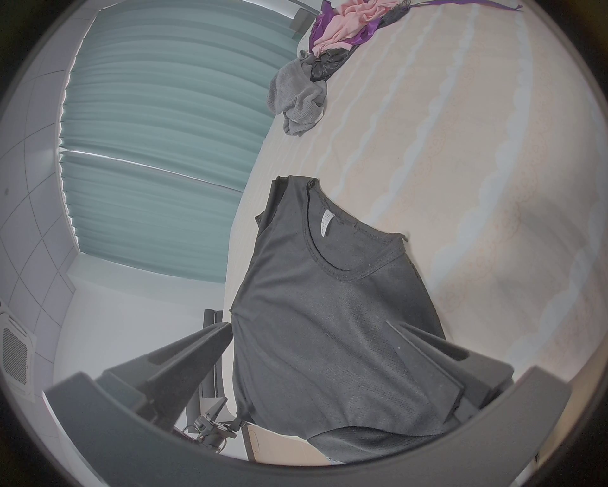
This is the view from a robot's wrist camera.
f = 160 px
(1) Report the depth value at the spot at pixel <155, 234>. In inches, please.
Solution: It's 62.8 inches away.
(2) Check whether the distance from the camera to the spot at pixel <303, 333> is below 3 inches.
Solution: No.
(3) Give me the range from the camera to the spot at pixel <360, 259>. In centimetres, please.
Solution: The camera is 14.8 centimetres from the spot at pixel <360, 259>.
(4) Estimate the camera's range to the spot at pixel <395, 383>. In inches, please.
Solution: Close to 3.4 inches.
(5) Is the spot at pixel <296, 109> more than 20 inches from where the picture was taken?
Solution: No.
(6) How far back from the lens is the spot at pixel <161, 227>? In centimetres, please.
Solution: Around 157.5 centimetres.
